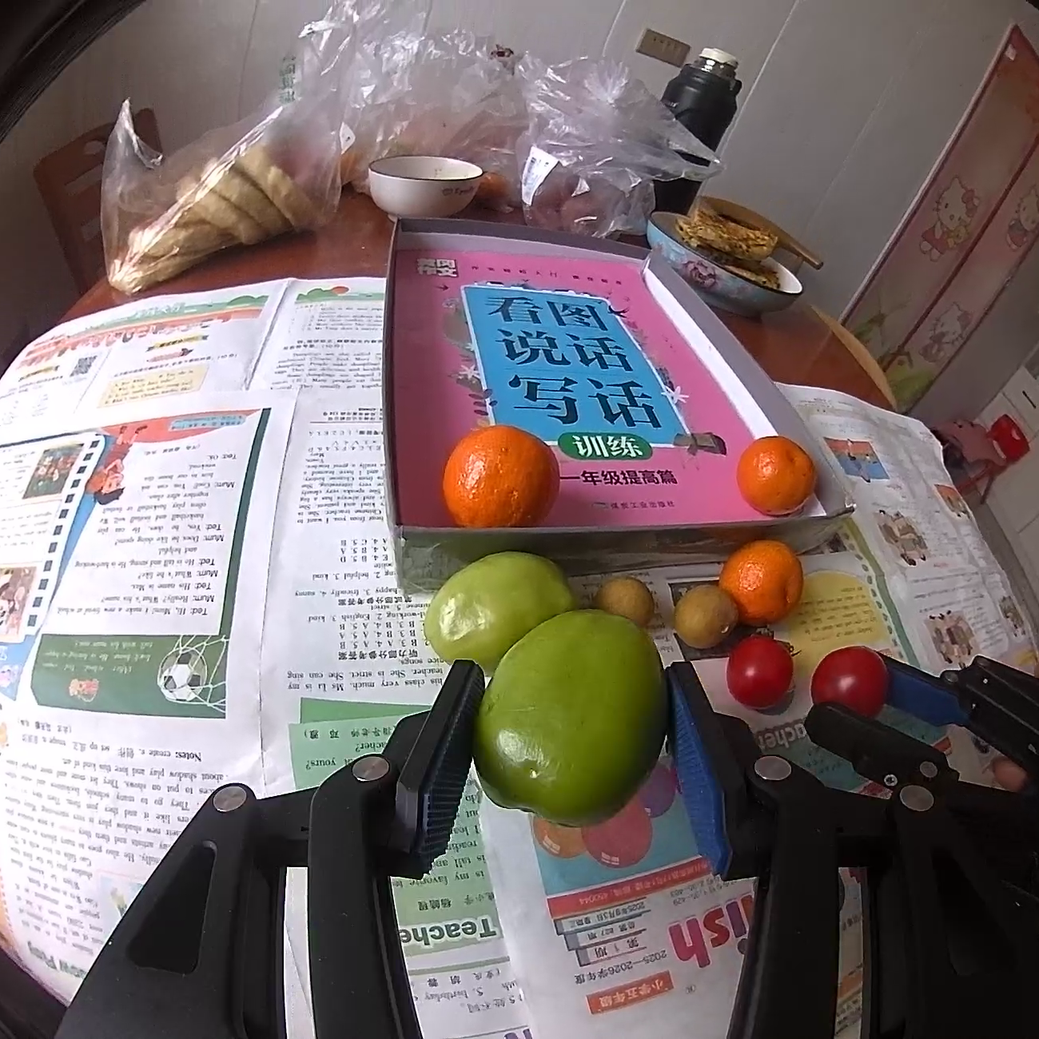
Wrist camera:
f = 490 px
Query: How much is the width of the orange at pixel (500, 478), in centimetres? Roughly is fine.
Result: 4 cm
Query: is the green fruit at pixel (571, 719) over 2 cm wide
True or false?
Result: true
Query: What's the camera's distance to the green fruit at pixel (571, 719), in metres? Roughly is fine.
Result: 0.09 m
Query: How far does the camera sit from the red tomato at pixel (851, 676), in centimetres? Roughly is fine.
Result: 15 cm
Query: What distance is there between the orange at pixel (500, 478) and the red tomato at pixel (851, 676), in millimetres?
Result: 142 mm
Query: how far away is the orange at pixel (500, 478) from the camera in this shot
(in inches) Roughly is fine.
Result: 7 in
